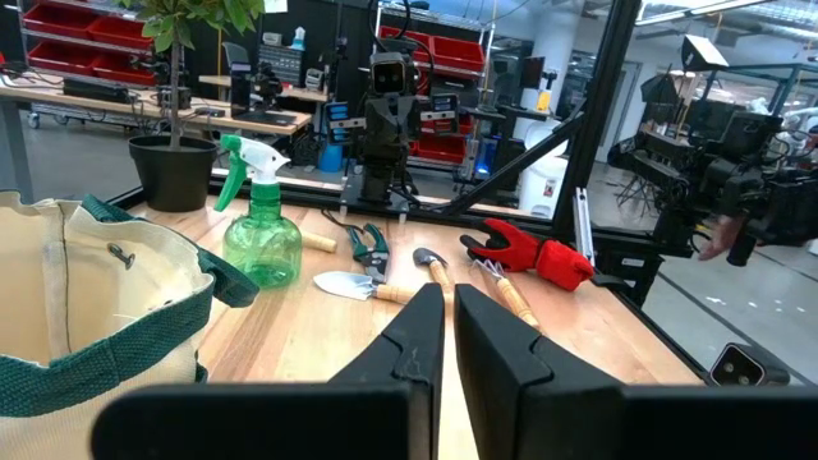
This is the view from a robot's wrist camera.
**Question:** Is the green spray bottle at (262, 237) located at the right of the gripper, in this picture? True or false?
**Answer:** false

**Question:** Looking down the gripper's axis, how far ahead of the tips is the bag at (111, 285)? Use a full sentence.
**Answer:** The bag at (111, 285) lies ahead of the gripper tips, along the gripper axis, by 13.5 cm.

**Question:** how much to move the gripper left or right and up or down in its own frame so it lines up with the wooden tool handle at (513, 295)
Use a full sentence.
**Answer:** Aligning the claw with the wooden tool handle at (513, 295) in the tool frame takes 11.2 cm right and 18.9 cm down.

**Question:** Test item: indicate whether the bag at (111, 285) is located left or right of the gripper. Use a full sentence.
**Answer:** For alignment with the bag at (111, 285), the direction of travel is left.

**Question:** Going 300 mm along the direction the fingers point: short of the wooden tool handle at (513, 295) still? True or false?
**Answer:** true

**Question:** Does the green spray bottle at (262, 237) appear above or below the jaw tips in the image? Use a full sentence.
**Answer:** In the image, the green spray bottle at (262, 237) is above the jaw tips.

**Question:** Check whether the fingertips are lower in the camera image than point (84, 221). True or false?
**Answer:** True.

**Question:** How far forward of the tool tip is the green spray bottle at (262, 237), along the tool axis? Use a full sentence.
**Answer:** The axial distance from the jaws to the green spray bottle at (262, 237) is 32.8 cm.

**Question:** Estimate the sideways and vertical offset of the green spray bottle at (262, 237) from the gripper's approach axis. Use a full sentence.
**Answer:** The alignment correction needed for the green spray bottle at (262, 237) in gripper coordinates is 17.6 cm left and 10.3 cm down.

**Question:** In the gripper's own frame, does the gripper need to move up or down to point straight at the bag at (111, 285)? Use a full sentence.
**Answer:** In the tool frame, pointing straight at the bag at (111, 285) requires the gripper to move down.

